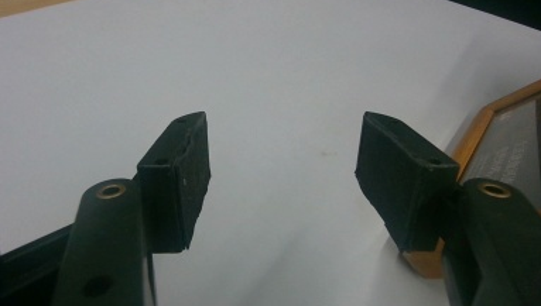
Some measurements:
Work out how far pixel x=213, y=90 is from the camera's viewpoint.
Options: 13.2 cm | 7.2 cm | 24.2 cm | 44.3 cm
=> 24.2 cm
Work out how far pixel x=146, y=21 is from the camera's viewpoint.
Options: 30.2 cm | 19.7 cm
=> 30.2 cm
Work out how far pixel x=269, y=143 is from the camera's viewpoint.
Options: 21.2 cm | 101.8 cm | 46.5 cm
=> 21.2 cm
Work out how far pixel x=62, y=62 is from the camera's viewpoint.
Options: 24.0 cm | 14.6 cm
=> 24.0 cm
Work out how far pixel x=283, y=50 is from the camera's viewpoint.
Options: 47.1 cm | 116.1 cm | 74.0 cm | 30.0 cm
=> 30.0 cm
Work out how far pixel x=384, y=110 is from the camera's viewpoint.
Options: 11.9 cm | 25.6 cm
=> 25.6 cm
